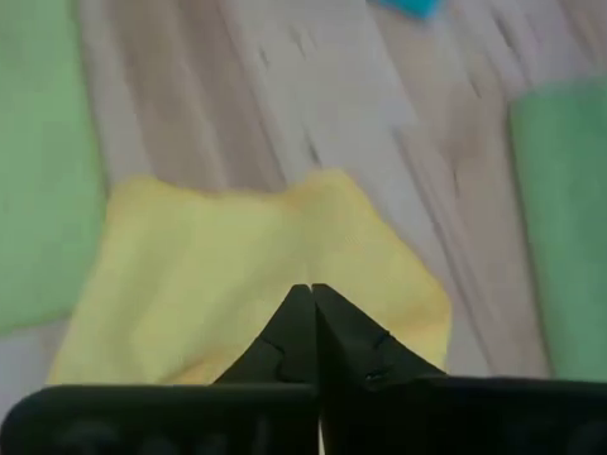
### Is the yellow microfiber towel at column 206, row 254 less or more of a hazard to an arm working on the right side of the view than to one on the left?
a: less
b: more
a: less

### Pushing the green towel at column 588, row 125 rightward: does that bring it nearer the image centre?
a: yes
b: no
b: no

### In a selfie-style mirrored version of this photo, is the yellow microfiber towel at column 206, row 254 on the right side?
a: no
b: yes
b: yes

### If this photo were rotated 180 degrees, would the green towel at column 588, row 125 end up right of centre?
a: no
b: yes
a: no

